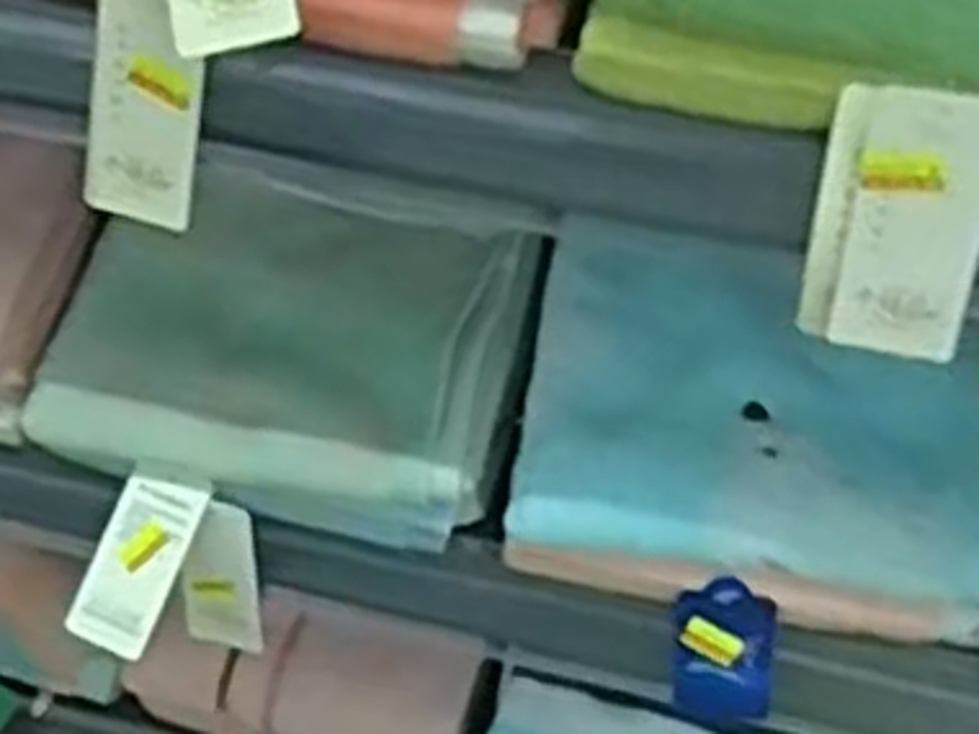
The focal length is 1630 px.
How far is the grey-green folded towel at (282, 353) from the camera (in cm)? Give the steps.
Endpoints: (73, 293), (514, 407)
True size ≈ 19.8 cm
Size in pixels = √((514 − 73)² + (407 − 293)²) = 455 px
Distance from the camera = focal length × true size ÷ size in pixels = 1630 × 19.8 ÷ 455 = 70.9 cm
